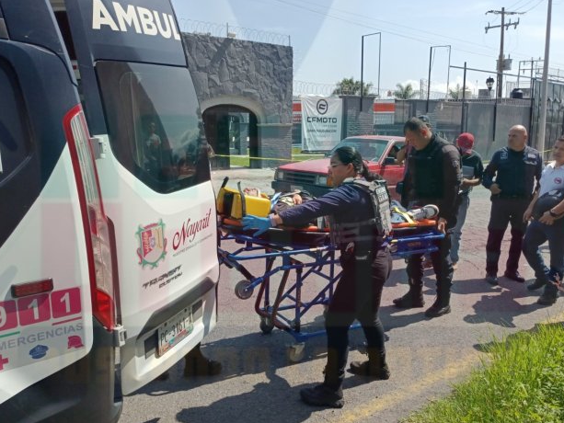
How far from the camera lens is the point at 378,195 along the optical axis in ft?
12.4

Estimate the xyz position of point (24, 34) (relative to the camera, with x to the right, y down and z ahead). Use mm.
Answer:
(-975, -671, 2066)

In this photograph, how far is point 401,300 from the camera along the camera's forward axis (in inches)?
220

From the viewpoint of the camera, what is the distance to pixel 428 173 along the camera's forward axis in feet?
18.1

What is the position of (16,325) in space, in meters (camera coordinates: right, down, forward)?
(-0.98, 0.42, 2.02)

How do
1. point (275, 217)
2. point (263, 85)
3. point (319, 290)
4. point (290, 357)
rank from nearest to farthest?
1. point (275, 217)
2. point (290, 357)
3. point (319, 290)
4. point (263, 85)

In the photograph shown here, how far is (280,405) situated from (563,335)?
6.91 feet

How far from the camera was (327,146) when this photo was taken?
67.0 ft

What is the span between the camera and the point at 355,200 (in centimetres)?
359

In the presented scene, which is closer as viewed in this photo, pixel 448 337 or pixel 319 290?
pixel 448 337

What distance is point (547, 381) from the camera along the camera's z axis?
3313mm

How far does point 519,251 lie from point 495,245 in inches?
14.1

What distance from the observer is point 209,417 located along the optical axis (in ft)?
11.4

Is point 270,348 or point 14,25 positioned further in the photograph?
point 270,348

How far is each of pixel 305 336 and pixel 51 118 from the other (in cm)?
281

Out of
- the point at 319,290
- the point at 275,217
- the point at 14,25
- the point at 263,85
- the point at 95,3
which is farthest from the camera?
the point at 263,85

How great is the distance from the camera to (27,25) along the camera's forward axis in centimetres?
208

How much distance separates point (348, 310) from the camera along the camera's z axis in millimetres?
3626

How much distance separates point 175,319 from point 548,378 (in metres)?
2.29

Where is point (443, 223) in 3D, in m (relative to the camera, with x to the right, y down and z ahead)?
(1.46, 0.11, 4.91)

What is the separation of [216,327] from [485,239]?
5642mm

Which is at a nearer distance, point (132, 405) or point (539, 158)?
point (132, 405)

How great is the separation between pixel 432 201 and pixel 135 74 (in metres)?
3.43
